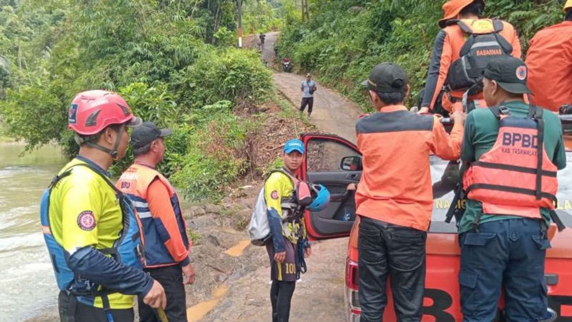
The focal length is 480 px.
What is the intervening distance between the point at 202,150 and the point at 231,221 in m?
3.87

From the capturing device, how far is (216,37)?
2312 cm

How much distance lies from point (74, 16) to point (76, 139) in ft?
62.7

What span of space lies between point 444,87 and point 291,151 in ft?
4.35

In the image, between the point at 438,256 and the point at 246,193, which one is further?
the point at 246,193

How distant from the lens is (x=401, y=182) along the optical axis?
267cm

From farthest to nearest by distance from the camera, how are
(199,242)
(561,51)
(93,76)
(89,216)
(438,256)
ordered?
(93,76)
(199,242)
(561,51)
(438,256)
(89,216)

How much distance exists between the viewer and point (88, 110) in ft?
7.66

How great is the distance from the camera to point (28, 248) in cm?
1059

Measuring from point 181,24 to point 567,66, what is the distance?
18240 mm

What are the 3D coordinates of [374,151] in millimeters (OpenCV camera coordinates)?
(513, -53, 2756)

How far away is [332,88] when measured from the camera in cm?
2100

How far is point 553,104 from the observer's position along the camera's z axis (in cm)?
378

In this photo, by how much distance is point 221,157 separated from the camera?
1159 centimetres

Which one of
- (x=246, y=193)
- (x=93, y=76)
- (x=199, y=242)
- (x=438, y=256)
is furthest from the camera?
(x=93, y=76)

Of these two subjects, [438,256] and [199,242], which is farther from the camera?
[199,242]

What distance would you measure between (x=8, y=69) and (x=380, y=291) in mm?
51262

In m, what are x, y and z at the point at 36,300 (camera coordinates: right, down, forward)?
(-4.11, 2.30, 7.84)

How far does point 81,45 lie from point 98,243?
18.7m

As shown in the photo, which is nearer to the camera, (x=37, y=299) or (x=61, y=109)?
(x=37, y=299)

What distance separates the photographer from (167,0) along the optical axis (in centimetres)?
2094

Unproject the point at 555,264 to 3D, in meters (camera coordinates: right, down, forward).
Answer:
(1.43, 0.55, 2.53)

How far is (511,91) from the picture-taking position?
2521mm
